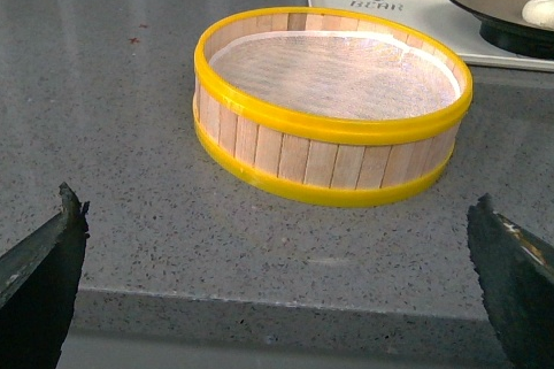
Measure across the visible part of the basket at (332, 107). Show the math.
True size ≈ 18.5 cm
Opposite edges: (196, 92), (458, 121)
Apparent size = √((458 − 196)² + (121 − 92)²) = 264 px
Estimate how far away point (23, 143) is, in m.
0.36
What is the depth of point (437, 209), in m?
0.32
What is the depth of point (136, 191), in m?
0.32
